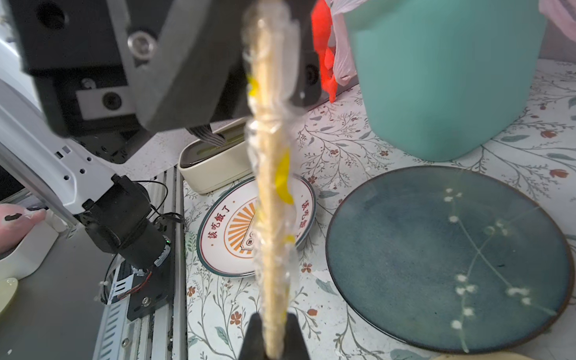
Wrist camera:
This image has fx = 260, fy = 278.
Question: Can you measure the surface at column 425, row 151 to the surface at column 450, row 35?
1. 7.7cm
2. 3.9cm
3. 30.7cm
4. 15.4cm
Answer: 4. 15.4cm

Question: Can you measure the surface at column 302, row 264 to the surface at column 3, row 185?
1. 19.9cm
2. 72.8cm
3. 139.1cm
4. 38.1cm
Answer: 3. 139.1cm

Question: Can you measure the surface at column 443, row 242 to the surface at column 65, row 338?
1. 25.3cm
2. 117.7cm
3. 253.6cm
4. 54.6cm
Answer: 4. 54.6cm

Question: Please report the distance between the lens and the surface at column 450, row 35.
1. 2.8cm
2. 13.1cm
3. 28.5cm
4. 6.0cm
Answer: 3. 28.5cm

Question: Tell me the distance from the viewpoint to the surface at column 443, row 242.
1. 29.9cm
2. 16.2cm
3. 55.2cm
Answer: 1. 29.9cm

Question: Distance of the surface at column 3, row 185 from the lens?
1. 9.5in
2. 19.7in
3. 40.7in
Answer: 3. 40.7in

